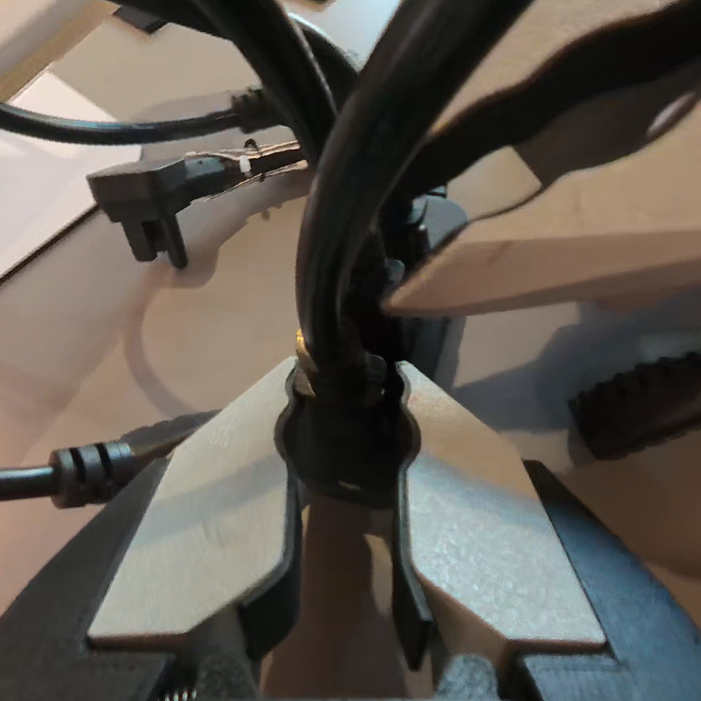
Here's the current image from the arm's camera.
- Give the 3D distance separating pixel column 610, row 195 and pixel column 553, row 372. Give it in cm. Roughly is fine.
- Approximately 10 cm.
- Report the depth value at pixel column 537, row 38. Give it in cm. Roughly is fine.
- That's 10 cm.
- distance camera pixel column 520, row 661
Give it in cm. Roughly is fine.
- 6 cm, roughly.
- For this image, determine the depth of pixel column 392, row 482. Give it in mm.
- Around 135 mm.
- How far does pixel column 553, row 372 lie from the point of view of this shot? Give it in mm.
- The depth is 175 mm.
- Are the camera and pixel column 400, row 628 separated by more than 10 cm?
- yes
